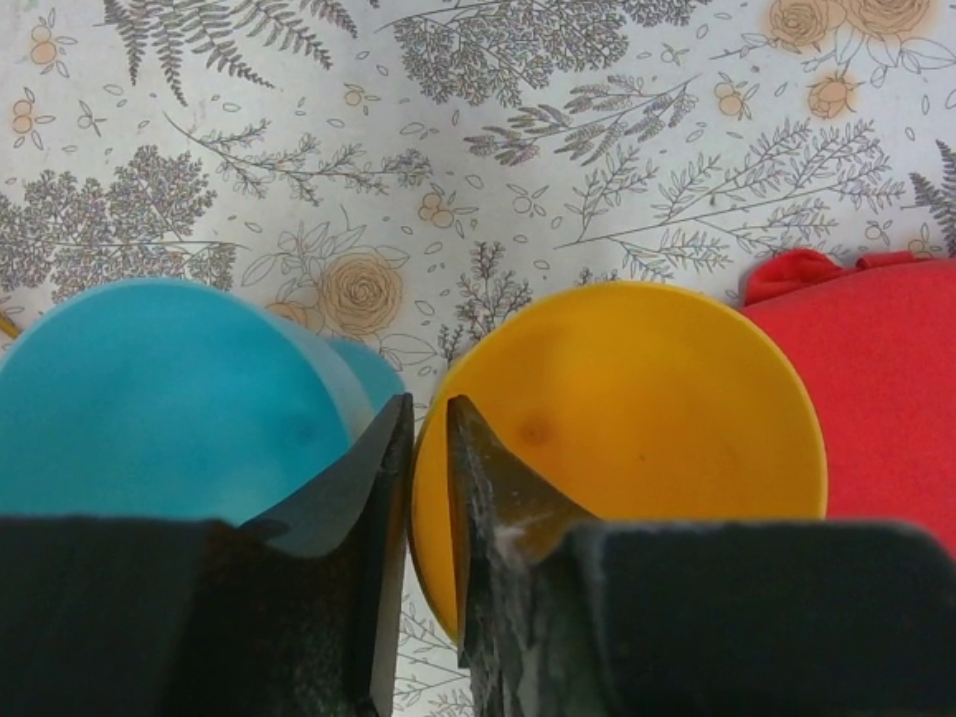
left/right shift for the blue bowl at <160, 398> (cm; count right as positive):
-8.0
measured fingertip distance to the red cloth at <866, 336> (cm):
21.1
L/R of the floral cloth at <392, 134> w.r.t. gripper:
left
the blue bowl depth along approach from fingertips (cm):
2.4
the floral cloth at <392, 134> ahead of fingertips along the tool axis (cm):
18.3
